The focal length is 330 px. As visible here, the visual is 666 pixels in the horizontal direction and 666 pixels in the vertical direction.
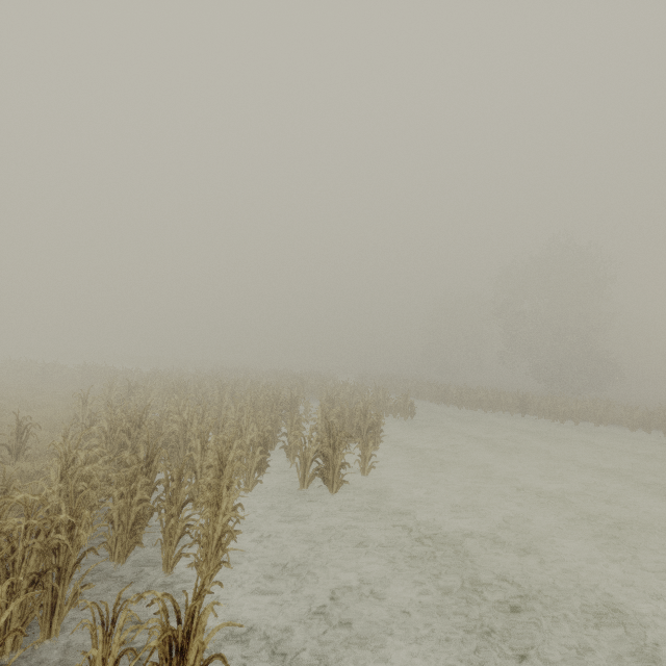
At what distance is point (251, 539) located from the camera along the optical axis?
662 centimetres

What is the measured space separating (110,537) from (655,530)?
12.4 metres

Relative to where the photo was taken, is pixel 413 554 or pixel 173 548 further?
pixel 413 554

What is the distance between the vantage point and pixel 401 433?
56.5 feet

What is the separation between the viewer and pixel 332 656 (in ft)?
13.9

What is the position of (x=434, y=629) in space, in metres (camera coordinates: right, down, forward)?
(1.47, 4.29, 4.82)

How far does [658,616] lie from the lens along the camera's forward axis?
17.9 feet

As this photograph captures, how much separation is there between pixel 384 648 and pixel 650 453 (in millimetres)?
19817

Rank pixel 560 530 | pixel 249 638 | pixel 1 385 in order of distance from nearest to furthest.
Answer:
pixel 249 638 < pixel 560 530 < pixel 1 385

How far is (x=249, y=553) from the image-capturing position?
243 inches

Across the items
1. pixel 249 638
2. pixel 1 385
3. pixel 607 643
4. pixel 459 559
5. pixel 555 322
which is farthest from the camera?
pixel 555 322

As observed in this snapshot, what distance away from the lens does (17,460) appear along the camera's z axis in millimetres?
8086

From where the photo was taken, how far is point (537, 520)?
28.2 feet

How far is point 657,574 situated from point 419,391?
25345 millimetres

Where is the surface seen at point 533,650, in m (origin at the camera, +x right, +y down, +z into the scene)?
(2.76, 4.38, 4.59)

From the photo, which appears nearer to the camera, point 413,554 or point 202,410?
point 413,554

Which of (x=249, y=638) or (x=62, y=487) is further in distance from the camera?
(x=62, y=487)

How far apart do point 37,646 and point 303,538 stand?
13.5 ft

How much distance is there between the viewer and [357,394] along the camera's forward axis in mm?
22828
